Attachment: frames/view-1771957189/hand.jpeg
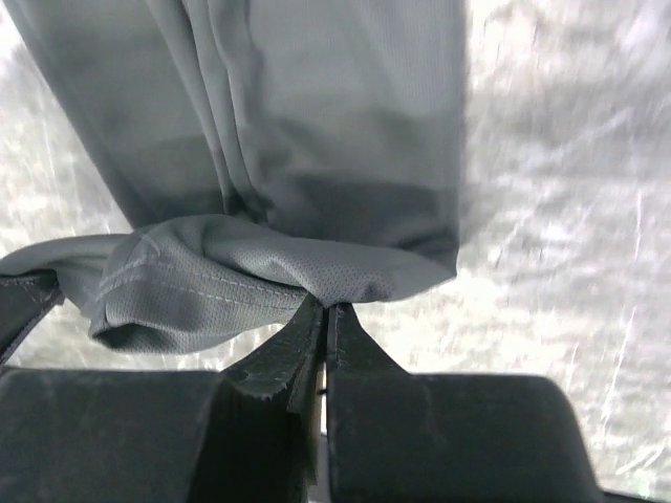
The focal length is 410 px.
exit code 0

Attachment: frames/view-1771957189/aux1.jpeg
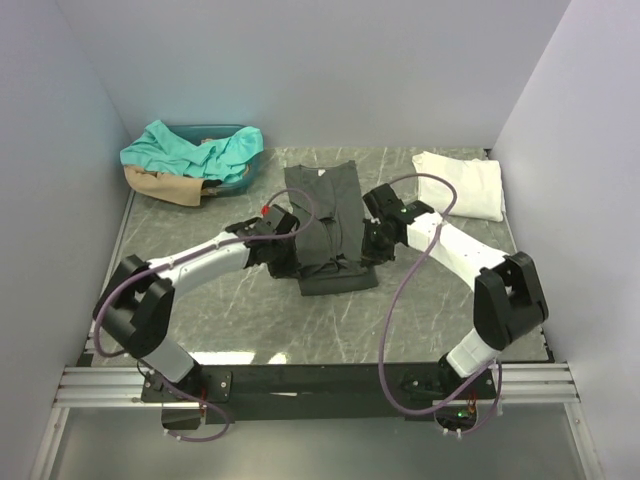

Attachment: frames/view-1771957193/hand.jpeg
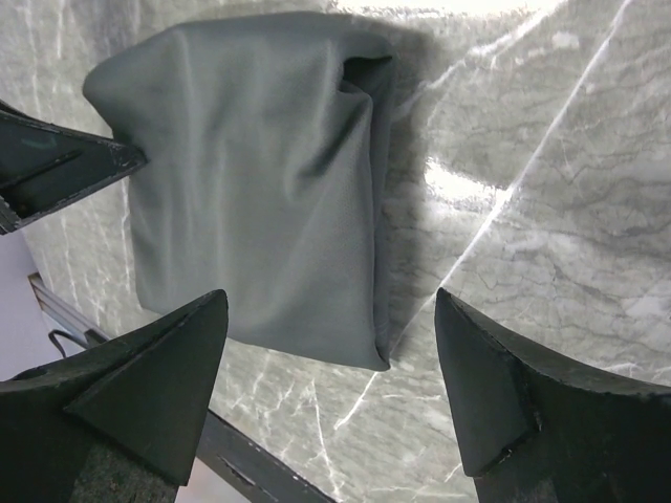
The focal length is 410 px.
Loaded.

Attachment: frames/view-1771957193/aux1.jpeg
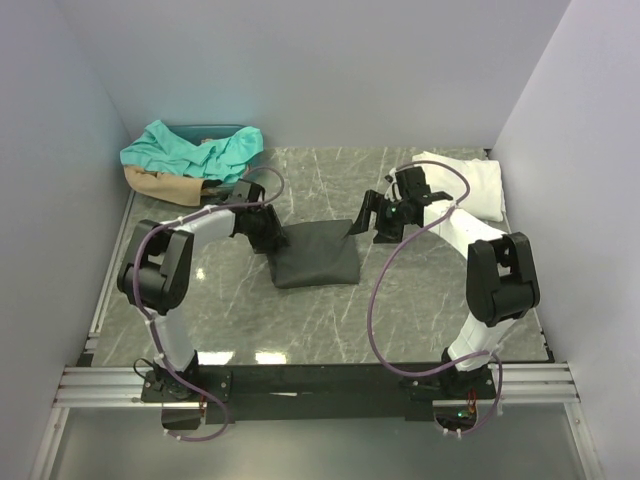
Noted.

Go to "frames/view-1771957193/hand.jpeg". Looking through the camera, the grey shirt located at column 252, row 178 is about 22.0 cm away.
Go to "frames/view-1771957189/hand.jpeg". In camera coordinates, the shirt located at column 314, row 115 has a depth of 19.3 cm.
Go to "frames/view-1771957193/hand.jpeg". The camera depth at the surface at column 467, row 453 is 10.8 cm.
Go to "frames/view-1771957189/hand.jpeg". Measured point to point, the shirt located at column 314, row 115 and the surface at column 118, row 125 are 11.6 cm apart.
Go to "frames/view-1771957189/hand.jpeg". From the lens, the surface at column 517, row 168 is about 18.2 cm away.
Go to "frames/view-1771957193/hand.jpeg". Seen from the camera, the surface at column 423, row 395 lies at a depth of 25.6 cm.
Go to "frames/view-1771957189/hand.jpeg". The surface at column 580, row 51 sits 15.2 cm from the camera.
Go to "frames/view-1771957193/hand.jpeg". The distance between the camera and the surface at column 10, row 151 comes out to 23.3 cm.
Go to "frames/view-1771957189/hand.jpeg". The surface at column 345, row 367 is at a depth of 7.9 cm.
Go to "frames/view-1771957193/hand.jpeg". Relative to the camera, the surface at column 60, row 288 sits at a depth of 63.0 cm.
